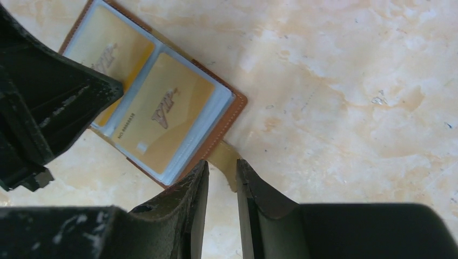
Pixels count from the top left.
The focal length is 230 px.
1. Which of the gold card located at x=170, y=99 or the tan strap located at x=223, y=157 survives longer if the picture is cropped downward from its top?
the tan strap
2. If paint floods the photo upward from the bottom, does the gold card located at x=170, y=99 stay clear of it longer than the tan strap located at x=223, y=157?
yes
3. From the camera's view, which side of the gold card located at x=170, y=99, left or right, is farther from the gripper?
left
